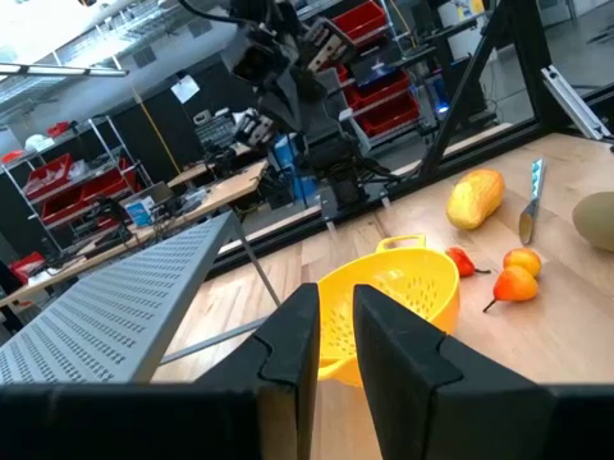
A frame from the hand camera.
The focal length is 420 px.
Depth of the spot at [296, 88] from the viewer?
I'd estimate 49.6 centimeters.
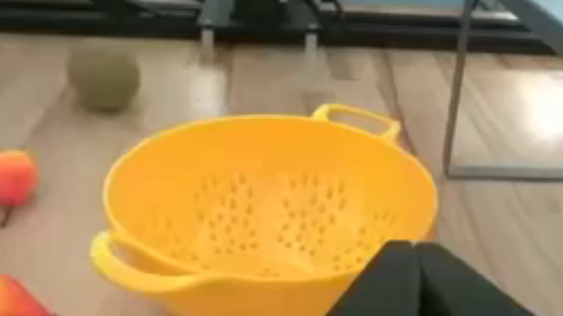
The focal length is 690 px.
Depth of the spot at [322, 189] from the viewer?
I'd estimate 38.1 centimeters.
